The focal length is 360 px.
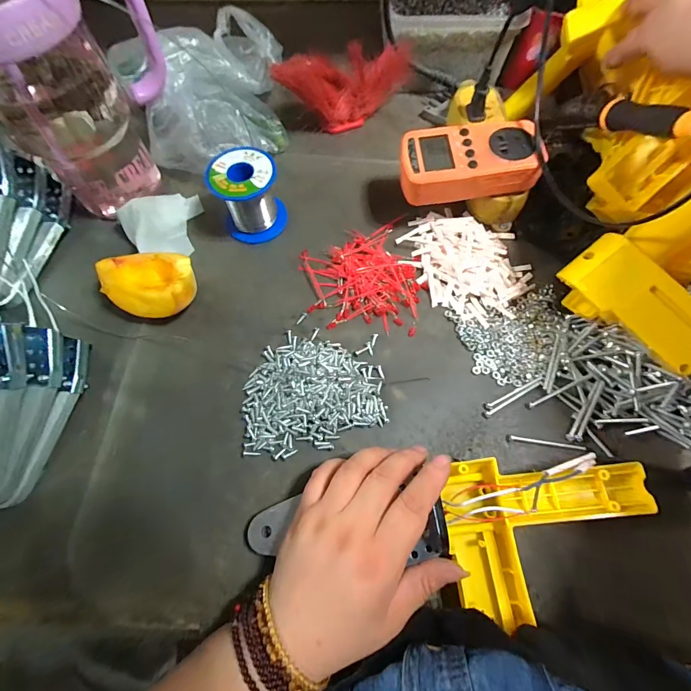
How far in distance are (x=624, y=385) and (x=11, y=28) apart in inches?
20.46

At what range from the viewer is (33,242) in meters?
0.347

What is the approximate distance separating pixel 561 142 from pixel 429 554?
0.463 m

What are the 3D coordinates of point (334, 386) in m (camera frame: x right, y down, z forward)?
(-0.009, 0.034, 0.302)

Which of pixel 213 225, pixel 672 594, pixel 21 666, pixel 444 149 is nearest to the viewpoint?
pixel 672 594

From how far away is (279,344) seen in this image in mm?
333

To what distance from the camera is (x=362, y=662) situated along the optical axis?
220 mm

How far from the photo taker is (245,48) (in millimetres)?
432

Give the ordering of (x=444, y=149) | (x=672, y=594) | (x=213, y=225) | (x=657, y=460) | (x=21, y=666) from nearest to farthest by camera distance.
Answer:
(x=672, y=594) < (x=657, y=460) < (x=444, y=149) < (x=213, y=225) < (x=21, y=666)

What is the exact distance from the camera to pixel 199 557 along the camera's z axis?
27.2 centimetres

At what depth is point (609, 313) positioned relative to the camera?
28.2 cm

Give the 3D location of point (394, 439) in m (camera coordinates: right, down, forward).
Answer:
(0.041, 0.078, 0.300)

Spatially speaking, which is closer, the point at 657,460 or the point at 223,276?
the point at 657,460

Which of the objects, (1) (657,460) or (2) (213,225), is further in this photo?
(2) (213,225)

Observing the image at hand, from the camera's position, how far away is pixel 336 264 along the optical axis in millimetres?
362

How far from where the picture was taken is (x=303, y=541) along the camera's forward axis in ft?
0.761

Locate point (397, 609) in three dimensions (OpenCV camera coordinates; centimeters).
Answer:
(3.3, 16.6, 22.7)

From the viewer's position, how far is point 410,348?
33.5 cm

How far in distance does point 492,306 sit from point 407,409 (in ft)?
0.431

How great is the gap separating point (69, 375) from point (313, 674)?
278 millimetres

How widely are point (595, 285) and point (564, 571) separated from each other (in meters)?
0.218

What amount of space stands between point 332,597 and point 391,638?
2.07 inches
